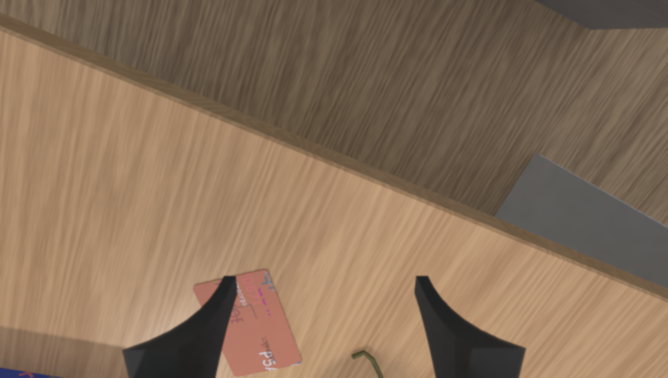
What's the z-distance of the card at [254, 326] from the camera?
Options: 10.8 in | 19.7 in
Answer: 10.8 in
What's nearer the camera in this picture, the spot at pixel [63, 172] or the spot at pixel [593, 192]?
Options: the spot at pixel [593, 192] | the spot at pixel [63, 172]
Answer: the spot at pixel [63, 172]
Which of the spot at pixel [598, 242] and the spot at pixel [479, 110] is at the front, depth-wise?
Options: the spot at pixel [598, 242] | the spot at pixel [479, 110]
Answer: the spot at pixel [598, 242]
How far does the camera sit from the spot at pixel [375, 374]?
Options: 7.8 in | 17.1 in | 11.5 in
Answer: 11.5 in
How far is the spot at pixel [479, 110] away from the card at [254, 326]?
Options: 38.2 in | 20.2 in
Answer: 38.2 in
